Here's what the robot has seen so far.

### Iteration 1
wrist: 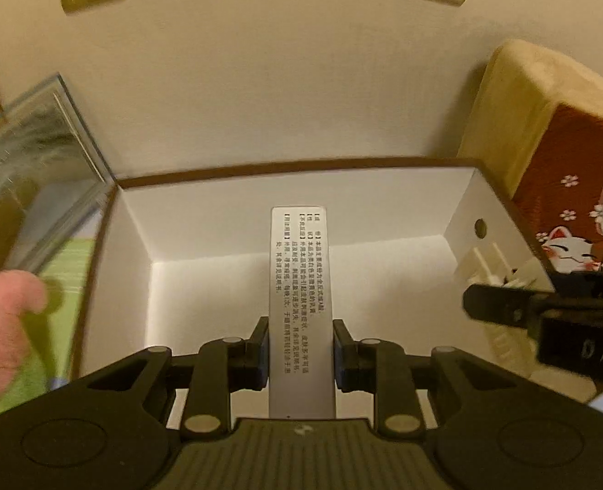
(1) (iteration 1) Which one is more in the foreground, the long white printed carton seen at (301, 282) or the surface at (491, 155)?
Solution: the long white printed carton seen at (301, 282)

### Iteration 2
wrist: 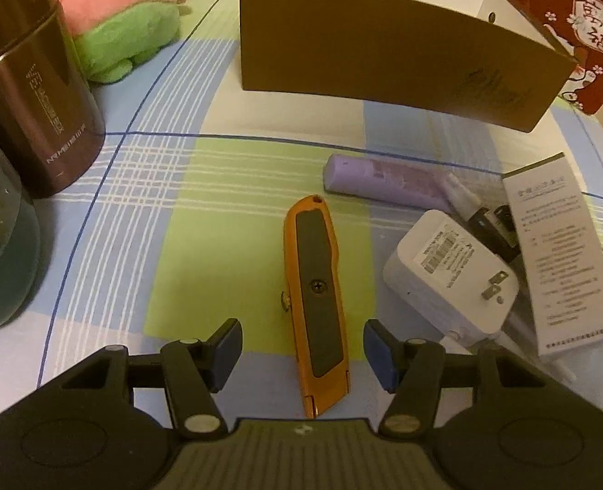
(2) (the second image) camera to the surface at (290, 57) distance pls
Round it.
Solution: 11 inches

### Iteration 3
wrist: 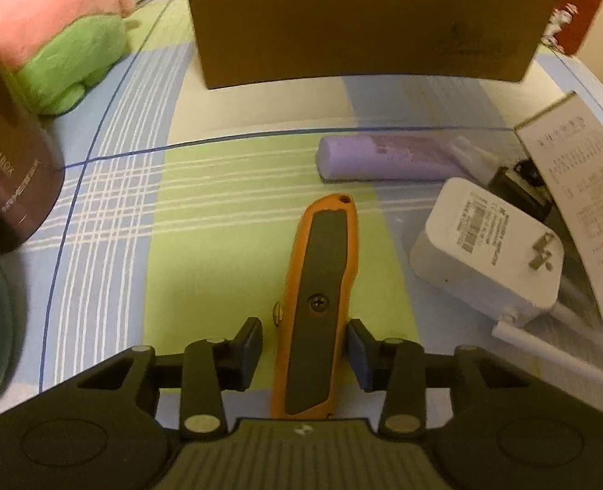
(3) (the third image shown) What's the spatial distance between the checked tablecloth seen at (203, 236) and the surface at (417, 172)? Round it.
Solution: 6 inches
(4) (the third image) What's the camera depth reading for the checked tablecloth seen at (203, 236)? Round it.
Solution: 8 inches
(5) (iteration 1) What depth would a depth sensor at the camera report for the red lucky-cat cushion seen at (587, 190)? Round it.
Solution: 9 inches
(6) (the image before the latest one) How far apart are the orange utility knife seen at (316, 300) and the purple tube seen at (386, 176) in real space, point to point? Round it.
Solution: 4 inches
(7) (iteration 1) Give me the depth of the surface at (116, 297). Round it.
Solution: 9 inches
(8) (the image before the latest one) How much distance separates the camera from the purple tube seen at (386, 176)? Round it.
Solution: 10 inches
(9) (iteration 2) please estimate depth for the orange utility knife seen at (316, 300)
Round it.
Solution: 8 inches
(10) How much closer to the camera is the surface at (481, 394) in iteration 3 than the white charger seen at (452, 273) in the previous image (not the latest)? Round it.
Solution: 5 inches
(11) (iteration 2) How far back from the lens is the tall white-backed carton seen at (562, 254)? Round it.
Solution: 7 inches
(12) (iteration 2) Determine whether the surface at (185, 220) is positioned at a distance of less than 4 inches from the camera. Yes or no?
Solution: no
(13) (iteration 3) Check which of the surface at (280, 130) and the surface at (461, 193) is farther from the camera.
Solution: the surface at (280, 130)
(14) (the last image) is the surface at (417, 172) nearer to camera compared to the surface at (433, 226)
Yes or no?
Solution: no
